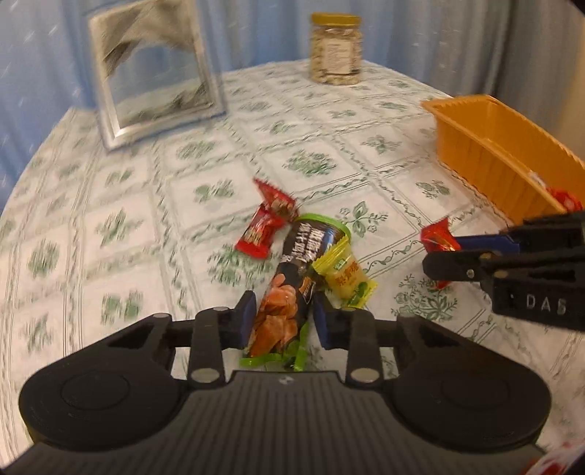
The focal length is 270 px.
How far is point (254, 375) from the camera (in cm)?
6.1
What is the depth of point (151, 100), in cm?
29.3
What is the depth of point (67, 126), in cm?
40.0
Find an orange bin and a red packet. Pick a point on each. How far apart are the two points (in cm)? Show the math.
Orange bin: at (486, 160), depth ≈ 20.6 cm
Red packet: at (255, 243), depth ≈ 19.4 cm
Difference in the image plane ≈ 23.0 cm
Depth difference = 20.6 − 19.4 = 1.2 cm
Total distance = √(difference in the image plane² + depth difference²) = √(23.0² + 1.2²) = 23.0 cm
